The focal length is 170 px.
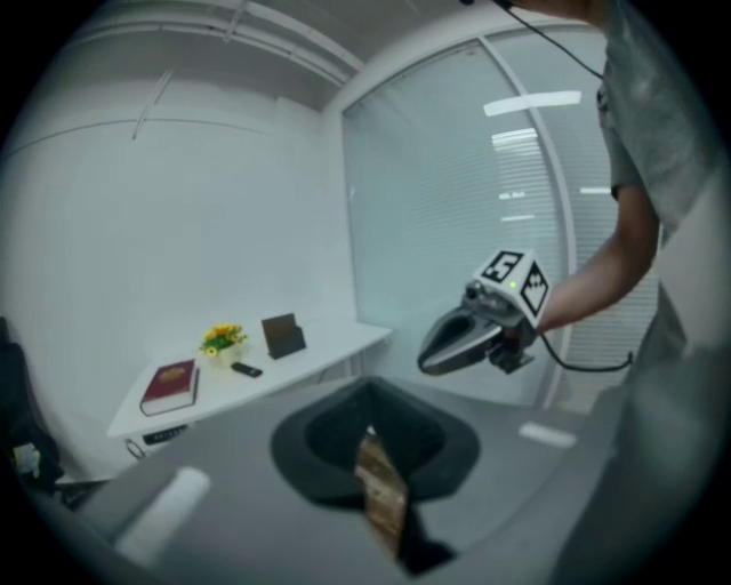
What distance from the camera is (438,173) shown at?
69.0 cm

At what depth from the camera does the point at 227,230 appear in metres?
0.792

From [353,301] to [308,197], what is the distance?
84.9cm

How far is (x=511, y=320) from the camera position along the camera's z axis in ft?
0.521

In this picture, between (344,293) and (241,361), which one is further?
(344,293)

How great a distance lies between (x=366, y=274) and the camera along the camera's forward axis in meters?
1.050

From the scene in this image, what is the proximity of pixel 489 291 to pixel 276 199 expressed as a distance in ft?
4.151

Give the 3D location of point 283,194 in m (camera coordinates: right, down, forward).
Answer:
(-0.574, -0.671, 1.023)

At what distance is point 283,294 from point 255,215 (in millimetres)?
532

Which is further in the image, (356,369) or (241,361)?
(356,369)

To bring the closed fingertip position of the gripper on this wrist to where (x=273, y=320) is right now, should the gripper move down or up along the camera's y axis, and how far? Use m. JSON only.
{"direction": "down", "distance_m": 0.069}

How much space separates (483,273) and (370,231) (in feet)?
2.805

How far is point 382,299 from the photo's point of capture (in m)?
1.004

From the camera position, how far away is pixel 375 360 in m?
1.107

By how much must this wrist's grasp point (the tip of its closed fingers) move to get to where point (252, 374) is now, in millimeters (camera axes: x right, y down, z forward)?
(-401, 228, 387)

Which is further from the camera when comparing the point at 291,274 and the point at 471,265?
the point at 291,274

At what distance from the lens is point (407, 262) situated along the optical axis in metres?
0.869

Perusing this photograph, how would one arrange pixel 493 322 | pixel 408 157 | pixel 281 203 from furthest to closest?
pixel 281 203 → pixel 408 157 → pixel 493 322

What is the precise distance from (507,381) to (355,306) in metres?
0.947

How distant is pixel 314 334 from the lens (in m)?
0.929

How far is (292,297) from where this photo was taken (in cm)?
110.5

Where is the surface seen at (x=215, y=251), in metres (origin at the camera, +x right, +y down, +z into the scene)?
(-0.833, -0.223, 0.751)

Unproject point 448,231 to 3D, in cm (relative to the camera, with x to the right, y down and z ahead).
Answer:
(36.5, -27.7, 71.5)

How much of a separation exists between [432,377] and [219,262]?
4.379ft

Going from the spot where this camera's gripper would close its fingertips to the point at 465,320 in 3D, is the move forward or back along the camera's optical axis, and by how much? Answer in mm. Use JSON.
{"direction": "forward", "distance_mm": 107}

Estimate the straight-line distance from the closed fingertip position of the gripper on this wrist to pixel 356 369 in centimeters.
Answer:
122.1

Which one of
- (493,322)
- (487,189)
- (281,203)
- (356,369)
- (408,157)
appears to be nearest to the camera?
(493,322)
